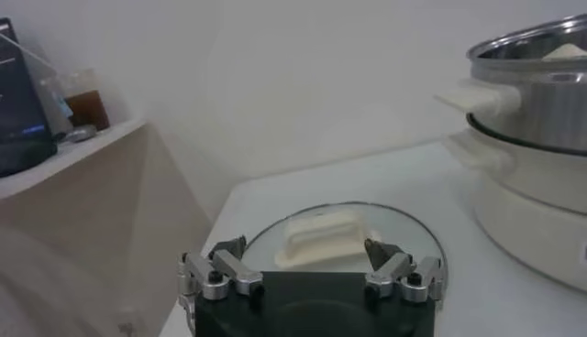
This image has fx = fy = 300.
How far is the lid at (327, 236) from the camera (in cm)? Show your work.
Physical span: about 26.3 cm
Endpoints: (260, 234), (438, 241)
Span in the image = sqrt((438 - 260)^2 + (241 - 234)^2) = 178 px
Depth = focal length * physical span / span in the image = 300 * 26.3 / 178 = 44.3 cm
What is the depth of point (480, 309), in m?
0.28
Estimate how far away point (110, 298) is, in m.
0.94
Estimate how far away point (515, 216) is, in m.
0.30
